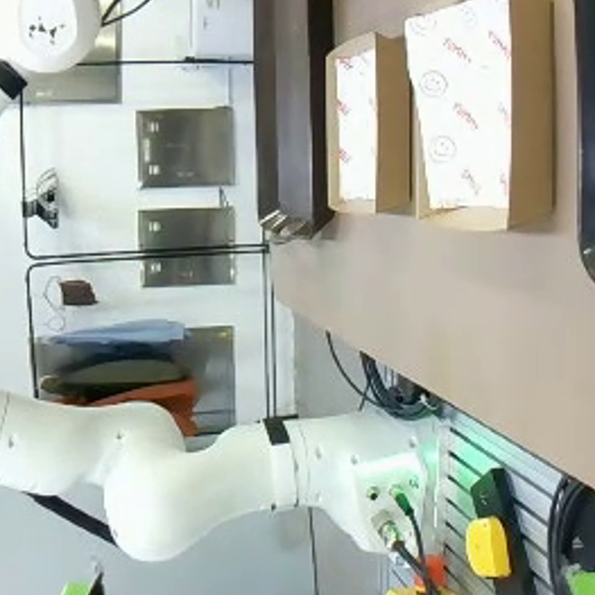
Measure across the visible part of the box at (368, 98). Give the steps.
Physical size ≈ 14.6 cm
Edge pixels: (368, 35), (368, 211)
Size in pixels = 211 - 35 = 176 px
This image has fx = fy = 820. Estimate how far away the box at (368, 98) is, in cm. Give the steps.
Depth = focal length * physical size / size in pixels = 820 * 14.6 / 176 = 68.0 cm
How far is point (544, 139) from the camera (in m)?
0.42
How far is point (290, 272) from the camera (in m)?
1.03
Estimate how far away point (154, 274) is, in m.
4.20
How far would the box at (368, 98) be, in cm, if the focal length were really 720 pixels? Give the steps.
Depth = focal length * physical size / size in pixels = 720 * 14.6 / 176 = 59.7 cm
